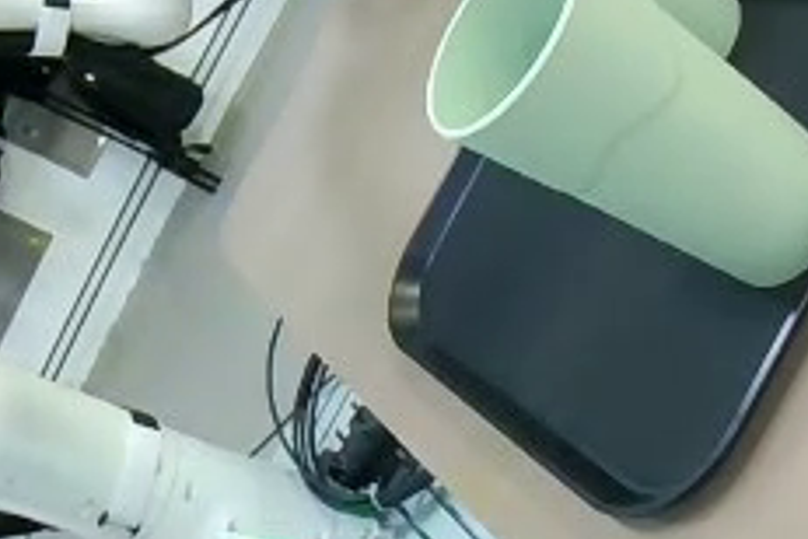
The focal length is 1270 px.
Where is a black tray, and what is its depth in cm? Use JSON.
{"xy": [599, 348], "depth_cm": 59.8}
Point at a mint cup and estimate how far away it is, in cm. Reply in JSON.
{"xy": [561, 78], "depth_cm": 41.7}
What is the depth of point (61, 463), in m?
0.927
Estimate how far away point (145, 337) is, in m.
4.184
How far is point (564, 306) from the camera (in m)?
0.638
